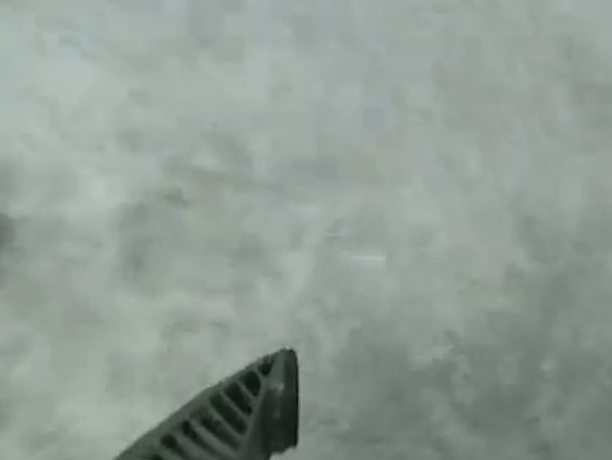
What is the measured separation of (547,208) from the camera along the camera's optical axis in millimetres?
202

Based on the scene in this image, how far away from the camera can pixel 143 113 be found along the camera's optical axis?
8.26 inches

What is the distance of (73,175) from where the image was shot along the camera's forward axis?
0.200 meters

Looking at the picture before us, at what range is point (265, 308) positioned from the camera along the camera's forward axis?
7.29 inches

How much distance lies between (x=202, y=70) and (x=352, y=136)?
54mm

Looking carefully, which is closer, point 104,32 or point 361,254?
point 361,254

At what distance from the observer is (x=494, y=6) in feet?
0.780

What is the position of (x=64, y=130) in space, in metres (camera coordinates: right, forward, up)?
(-0.072, 0.206, 0.030)

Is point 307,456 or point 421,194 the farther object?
point 421,194

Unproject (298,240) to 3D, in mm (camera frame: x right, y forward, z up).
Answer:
(-2, 194, -3)

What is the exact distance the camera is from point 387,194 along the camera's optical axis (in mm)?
202

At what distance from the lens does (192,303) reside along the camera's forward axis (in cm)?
18.5

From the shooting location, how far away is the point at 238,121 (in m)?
0.211

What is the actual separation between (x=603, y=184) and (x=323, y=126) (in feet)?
0.303

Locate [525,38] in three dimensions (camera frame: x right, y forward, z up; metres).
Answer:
(0.078, 0.232, 0.068)

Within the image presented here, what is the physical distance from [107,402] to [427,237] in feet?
0.327

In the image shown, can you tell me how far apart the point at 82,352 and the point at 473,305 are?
109mm

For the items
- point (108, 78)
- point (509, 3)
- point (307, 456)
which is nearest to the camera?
point (307, 456)

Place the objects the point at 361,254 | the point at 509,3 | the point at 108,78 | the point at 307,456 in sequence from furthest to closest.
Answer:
the point at 509,3 → the point at 108,78 → the point at 361,254 → the point at 307,456

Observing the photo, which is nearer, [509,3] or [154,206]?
[154,206]

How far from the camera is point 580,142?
0.214 m

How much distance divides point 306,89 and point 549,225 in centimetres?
9.0

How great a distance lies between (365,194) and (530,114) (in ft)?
0.215
